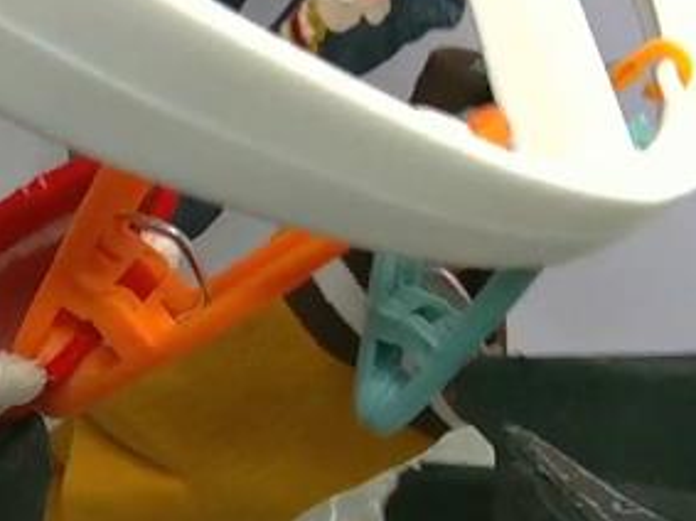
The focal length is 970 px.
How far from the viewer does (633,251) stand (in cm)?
75.4

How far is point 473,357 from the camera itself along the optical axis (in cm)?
20.7

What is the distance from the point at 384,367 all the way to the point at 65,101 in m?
0.13

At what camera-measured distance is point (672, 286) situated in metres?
0.80

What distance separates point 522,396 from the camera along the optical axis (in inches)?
7.95

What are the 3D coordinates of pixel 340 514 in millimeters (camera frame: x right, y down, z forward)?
(-5, 173, 644)

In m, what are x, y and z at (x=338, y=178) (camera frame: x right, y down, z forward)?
(-0.001, -0.008, 0.095)

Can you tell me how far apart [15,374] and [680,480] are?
0.447ft

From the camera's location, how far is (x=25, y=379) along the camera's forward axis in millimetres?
121

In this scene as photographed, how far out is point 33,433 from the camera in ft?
0.46

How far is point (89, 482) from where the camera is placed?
323 millimetres

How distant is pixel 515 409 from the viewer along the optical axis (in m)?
0.20

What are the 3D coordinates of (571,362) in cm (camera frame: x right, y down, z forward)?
(4.6, 2.1, 19.9)

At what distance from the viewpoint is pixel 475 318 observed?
181mm
